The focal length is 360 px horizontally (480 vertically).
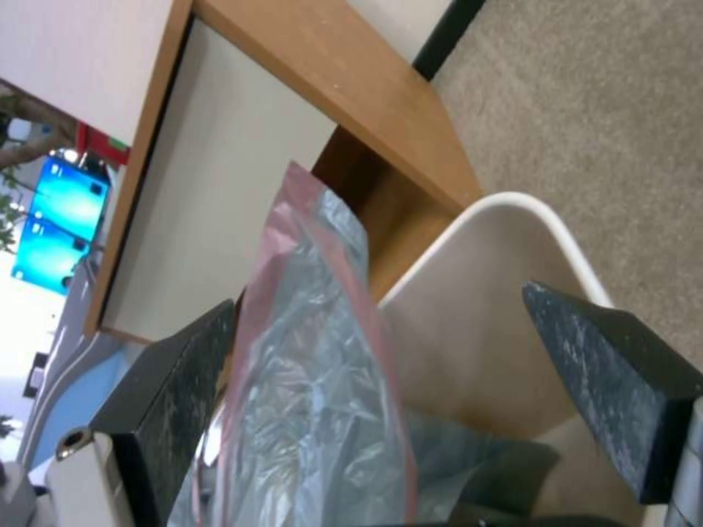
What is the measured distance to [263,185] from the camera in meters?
0.410

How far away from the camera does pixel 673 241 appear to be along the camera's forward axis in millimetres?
363

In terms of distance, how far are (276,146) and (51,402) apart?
574.3 centimetres

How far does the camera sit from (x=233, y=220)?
430mm

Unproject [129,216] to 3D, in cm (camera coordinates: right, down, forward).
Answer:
(-24.0, -4.0, 38.3)

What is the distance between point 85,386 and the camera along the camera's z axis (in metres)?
4.782

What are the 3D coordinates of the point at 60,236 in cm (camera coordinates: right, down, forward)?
(-433.6, -33.3, 525.3)

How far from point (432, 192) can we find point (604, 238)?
20.2 centimetres

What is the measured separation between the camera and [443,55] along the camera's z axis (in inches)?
29.04

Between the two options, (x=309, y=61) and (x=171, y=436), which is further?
(x=309, y=61)

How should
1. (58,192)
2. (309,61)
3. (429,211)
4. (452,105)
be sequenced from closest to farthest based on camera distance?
(309,61) → (429,211) → (452,105) → (58,192)

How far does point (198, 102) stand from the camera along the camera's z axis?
34.0 centimetres

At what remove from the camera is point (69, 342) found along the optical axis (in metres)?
4.761

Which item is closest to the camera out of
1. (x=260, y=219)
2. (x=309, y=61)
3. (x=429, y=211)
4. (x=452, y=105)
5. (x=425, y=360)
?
(x=425, y=360)

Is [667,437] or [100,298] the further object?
[100,298]

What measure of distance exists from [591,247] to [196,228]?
0.470 meters

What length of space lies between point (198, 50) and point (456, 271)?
261 mm

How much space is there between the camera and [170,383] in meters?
0.087

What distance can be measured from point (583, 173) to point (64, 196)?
6775mm

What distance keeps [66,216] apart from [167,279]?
20.889 feet

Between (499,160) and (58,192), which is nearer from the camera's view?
(499,160)

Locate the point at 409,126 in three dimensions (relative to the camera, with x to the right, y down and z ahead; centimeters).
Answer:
(7.8, -14.3, 49.0)

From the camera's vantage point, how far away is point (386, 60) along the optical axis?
0.594 m
